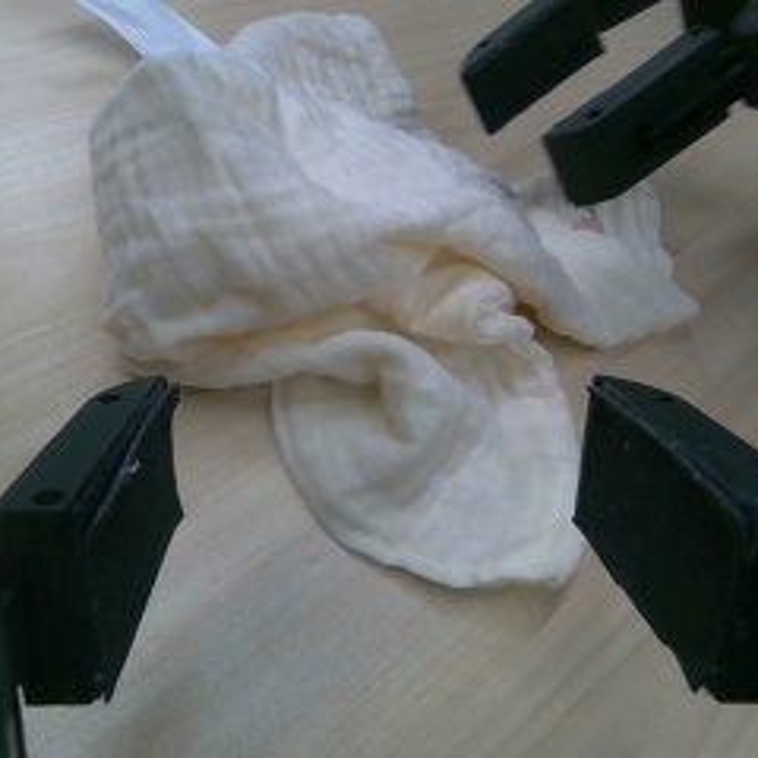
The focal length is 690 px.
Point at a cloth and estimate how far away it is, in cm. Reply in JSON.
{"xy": [339, 266], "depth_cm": 15.7}
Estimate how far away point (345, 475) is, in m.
0.159
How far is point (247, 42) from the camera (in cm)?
20.2
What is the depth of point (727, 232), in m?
0.263
